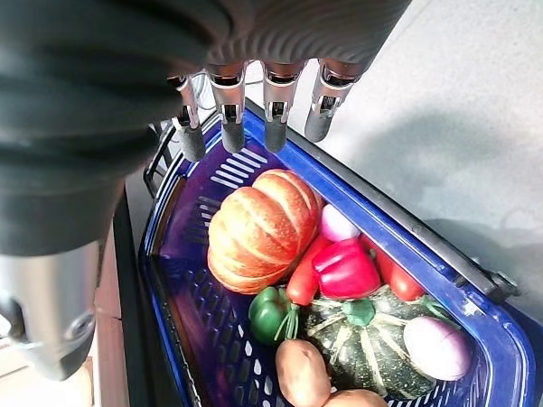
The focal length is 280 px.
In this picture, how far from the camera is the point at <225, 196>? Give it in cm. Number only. 53.6
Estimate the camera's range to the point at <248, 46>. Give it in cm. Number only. 7.8
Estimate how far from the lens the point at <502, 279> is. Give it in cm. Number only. 20.5
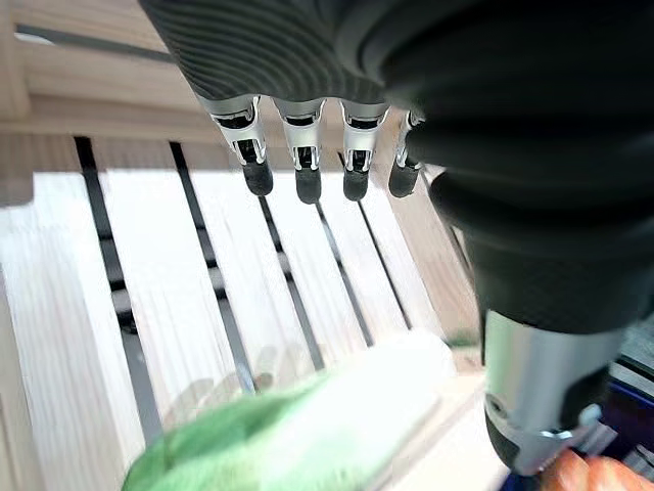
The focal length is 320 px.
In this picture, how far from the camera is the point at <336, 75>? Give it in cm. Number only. 7.5
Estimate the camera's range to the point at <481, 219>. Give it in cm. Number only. 6.5
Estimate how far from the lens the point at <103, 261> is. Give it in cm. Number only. 27.1
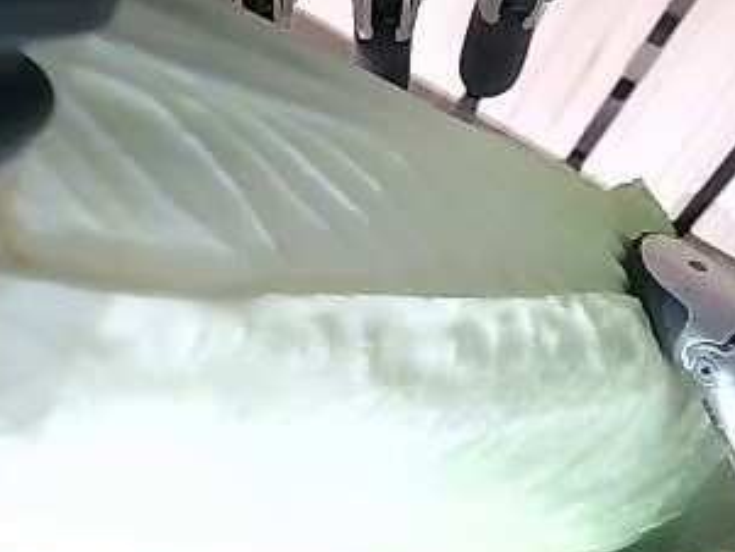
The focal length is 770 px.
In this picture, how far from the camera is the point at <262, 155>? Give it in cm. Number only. 11.2
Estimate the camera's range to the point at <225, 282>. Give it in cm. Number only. 10.4
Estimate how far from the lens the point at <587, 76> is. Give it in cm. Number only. 49.7
